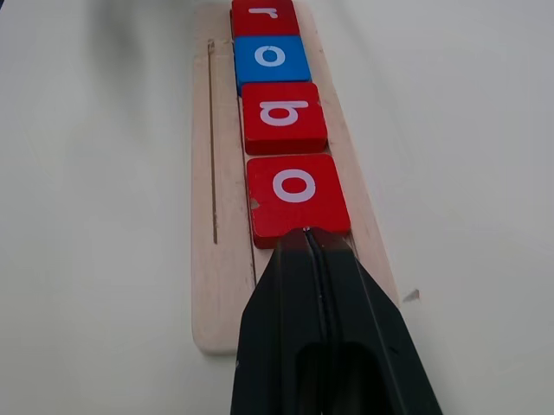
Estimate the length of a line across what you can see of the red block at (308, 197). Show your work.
True size ≈ 3.2 cm
Edges: (251, 204), (342, 193)
Size in pixels = √((342 − 251)² + (204 − 193)²) = 92 px
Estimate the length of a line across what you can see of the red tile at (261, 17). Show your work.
True size ≈ 3.1 cm
Edges: (232, 18), (295, 17)
Size in pixels = √((295 − 232)² + (18 − 17)²) = 63 px
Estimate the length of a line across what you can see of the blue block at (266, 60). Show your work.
True size ≈ 3.3 cm
Edges: (235, 66), (304, 53)
Size in pixels = √((304 − 235)² + (66 − 53)²) = 70 px
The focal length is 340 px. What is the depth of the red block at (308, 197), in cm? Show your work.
Depth = focal length × true size ÷ size in pixels = 340 × 3.2 ÷ 92 = 11.8 cm
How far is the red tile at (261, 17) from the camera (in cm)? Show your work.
Depth = focal length × true size ÷ size in pixels = 340 × 3.1 ÷ 63 = 16.7 cm
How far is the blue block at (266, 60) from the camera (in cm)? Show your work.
Depth = focal length × true size ÷ size in pixels = 340 × 3.3 ÷ 70 = 16.0 cm
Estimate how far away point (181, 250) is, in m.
0.117
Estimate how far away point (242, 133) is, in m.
0.138
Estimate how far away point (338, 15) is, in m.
0.188
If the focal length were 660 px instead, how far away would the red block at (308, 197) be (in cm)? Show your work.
Depth = focal length × true size ÷ size in pixels = 660 × 3.2 ÷ 92 = 23.0 cm
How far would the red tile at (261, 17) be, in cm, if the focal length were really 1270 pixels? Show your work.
Depth = focal length × true size ÷ size in pixels = 1270 × 3.1 ÷ 63 = 62.5 cm
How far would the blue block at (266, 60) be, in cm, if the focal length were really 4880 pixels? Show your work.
Depth = focal length × true size ÷ size in pixels = 4880 × 3.3 ÷ 70 = 230.1 cm
